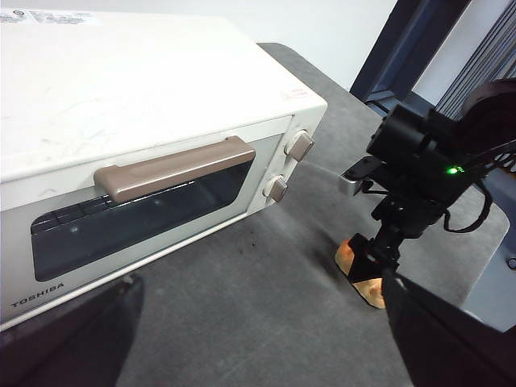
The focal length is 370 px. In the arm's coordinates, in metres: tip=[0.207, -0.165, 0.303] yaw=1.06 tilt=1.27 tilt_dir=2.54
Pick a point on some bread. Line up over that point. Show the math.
Bread: at (370, 291)
Where the gripper would land: below the picture
Gap right in the picture ≈ 0.225 m
Gap up in the picture ≈ 0.228 m
Picture right, in the arm's axes = (cos(yaw), sin(yaw)) = (cos(1.06), sin(1.06)) = (0.489, 0.872)
Picture up, in the arm's axes = (-sin(yaw), cos(yaw)) = (-0.872, 0.489)
Move = gap right × picture right + gap up × picture up = 0.225 × (0.489, 0.872) + 0.228 × (-0.872, 0.489) = (-0.089, 0.308) m
Goal = tip + move = (0.207, -0.165) + (-0.089, 0.308) = (0.118, 0.143) m
Distance to move = √((-0.089)² + 0.308²) = 0.321 m
Lined up before moving (within 0.02 m)? 0.321 ≥ 0.02, so no
